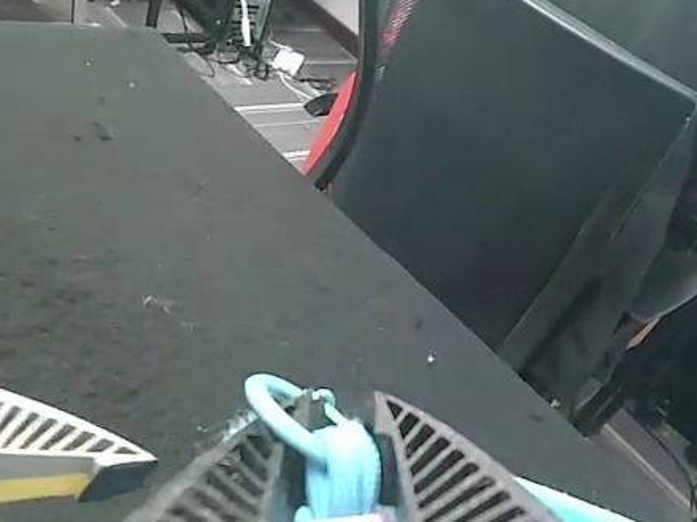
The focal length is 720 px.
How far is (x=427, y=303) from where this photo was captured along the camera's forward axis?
53.1 cm

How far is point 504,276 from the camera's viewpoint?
803 mm

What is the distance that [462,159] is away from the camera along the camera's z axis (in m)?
0.783

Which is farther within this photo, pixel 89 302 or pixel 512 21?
pixel 512 21

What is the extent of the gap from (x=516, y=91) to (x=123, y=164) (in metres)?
0.392

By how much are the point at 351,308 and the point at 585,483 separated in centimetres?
19.0

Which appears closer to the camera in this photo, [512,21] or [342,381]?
[342,381]

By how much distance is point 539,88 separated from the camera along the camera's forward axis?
705mm

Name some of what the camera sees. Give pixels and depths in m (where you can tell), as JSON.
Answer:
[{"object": "chair", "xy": [527, 151], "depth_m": 0.735}, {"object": "blue zipper pull cord", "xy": [334, 460]}]

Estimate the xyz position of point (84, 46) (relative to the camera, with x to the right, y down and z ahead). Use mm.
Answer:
(-227, -185, 646)

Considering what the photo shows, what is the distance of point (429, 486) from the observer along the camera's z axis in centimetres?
10.7

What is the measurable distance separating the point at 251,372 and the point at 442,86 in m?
0.456

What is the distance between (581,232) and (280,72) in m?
1.824

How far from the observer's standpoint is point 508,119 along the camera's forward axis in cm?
73.6

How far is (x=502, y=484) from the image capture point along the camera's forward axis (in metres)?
0.103

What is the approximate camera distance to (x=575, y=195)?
72.1 centimetres

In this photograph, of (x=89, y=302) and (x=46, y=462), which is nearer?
(x=46, y=462)

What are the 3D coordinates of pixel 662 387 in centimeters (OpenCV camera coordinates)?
(72.6, 29.3, 162.0)
